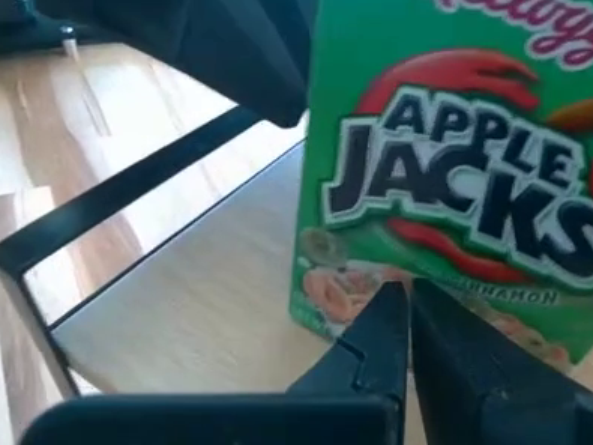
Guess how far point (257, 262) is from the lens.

16.4 centimetres

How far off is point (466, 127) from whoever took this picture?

8.0 centimetres

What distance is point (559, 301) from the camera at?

9.0 centimetres

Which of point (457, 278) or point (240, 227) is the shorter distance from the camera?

Point (457, 278)

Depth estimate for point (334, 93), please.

9.1 centimetres

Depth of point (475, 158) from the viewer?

8.2 centimetres

